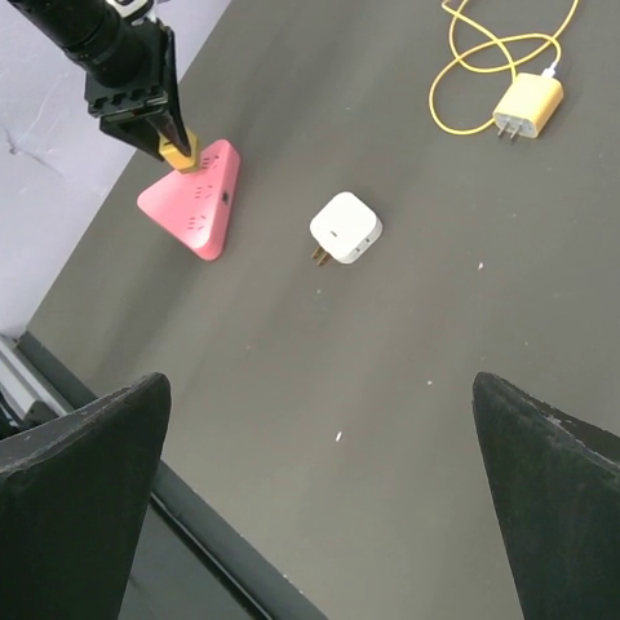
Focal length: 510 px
Two claims: the white adapter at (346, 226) is to the left of the yellow charger block at (532, 97), or the white adapter is to the right of the yellow charger block at (532, 97), from the camera's view. Which direction appears in the true claim: right or left?
Answer: Left
A stop to keep the yellow charger block at (532, 97) from being shoved away by the gripper should go on which side of the yellow charger block at (532, 97), left or right, in the camera's view?
Answer: Right
